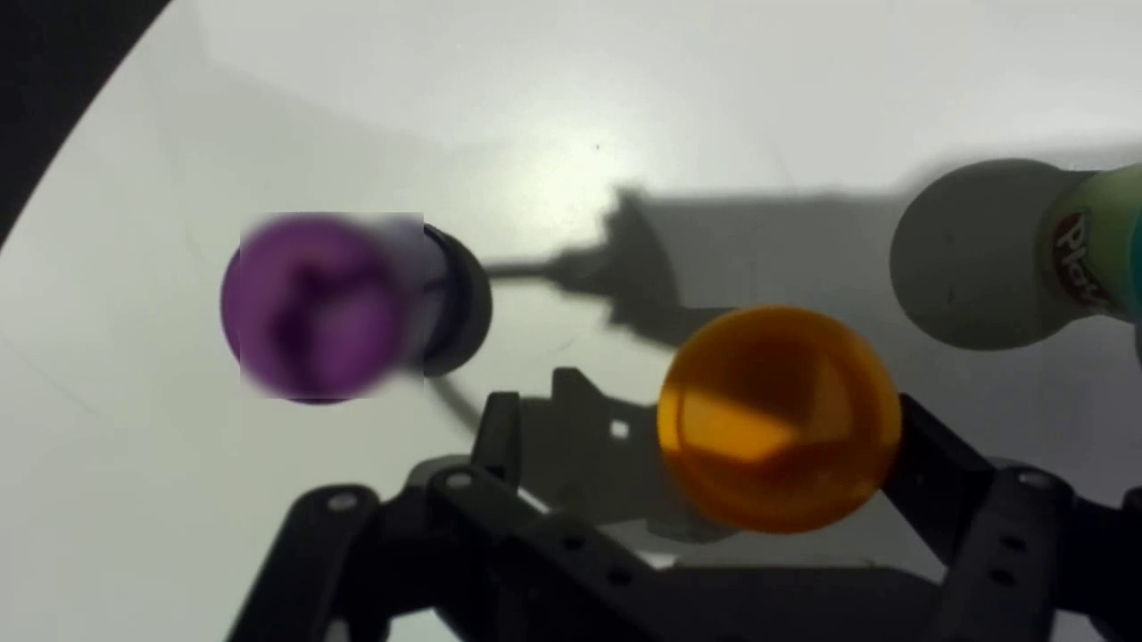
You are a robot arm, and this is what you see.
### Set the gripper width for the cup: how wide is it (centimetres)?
5.2

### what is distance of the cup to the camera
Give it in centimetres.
14.5

